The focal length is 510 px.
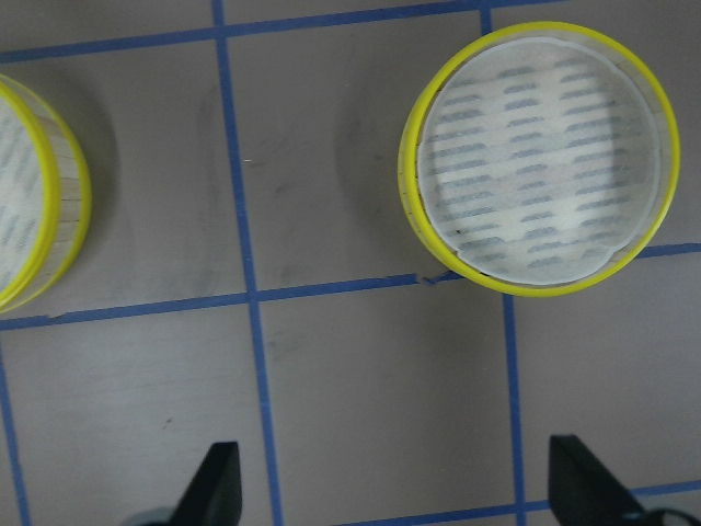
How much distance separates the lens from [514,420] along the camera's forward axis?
489mm

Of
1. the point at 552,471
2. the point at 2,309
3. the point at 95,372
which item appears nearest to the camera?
the point at 552,471

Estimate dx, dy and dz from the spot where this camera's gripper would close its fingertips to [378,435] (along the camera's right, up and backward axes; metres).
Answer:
(0.010, -0.109, -0.328)

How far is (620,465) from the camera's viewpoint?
496mm

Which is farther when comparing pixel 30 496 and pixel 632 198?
pixel 30 496

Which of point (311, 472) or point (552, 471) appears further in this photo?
point (311, 472)

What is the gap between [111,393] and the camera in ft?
1.568

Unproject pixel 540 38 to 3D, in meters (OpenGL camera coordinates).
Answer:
(0.153, 0.184, -0.421)

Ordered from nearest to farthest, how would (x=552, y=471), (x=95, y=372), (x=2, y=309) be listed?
(x=552, y=471) → (x=2, y=309) → (x=95, y=372)

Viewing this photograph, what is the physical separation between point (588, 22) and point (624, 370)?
0.327 metres

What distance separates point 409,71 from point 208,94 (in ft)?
0.593

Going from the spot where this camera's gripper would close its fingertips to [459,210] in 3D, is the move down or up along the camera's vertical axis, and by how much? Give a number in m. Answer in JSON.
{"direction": "up", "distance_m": 0.103}

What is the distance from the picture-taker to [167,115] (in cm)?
45.2

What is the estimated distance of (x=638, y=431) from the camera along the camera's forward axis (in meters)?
0.493

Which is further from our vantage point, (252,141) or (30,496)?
(30,496)

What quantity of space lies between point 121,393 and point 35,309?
11.1cm

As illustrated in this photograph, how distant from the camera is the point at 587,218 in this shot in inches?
17.67

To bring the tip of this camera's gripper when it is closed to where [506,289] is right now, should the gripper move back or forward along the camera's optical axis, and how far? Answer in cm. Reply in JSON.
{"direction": "forward", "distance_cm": 25.7}

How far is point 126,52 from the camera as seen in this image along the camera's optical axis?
446 mm

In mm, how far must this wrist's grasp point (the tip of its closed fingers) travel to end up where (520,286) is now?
289

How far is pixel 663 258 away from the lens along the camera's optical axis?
1.570 ft

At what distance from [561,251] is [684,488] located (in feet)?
0.918

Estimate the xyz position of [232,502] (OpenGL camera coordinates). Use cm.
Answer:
(-3.3, -6.5, -13.6)

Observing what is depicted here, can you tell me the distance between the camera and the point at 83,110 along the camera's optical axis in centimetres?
45.0

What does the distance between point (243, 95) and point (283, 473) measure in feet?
1.171

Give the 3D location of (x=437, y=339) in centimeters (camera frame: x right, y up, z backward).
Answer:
(7.6, -7.5, -48.0)

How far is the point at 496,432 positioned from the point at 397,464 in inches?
3.99
